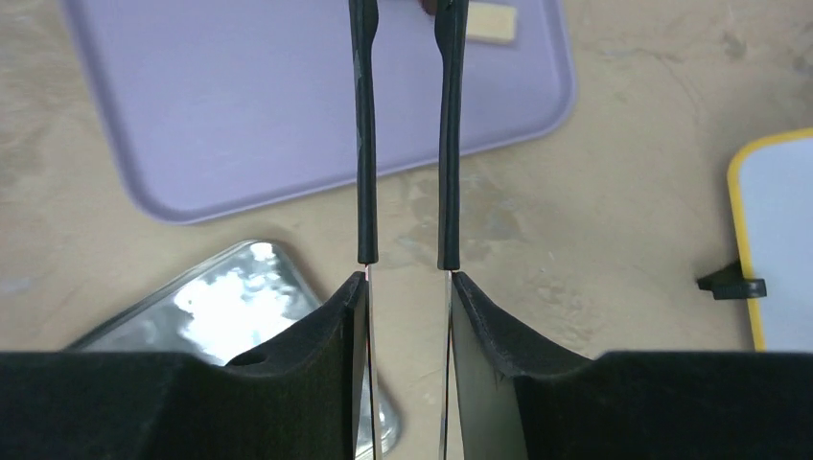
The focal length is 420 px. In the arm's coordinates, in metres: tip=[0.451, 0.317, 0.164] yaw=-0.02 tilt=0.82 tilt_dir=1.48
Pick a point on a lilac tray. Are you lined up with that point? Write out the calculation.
Lilac tray: pixel (221, 76)
Where the gripper would land if it went straight down: (395, 242)
Offset right in the image ≈ -0.114 m
Offset up in the image ≈ 0.112 m
Image right, in the arm's axes = (cos(yaw), sin(yaw)) = (cos(-0.02), sin(-0.02)) = (1.000, -0.020)
Image up, in the arm's axes = (-sin(yaw), cos(yaw)) = (0.020, 1.000)
Move = offset right · image right + offset up · image up = -0.114 · (1.000, -0.020) + 0.112 · (0.020, 1.000) = (-0.112, 0.114) m
Target = tip + move = (0.451, 0.317) + (-0.112, 0.114) = (0.339, 0.431) m
Distance to move = √((-0.112)² + 0.114²) = 0.160 m
Lined up (within 0.02 m)? 0.160 ≥ 0.02, so no
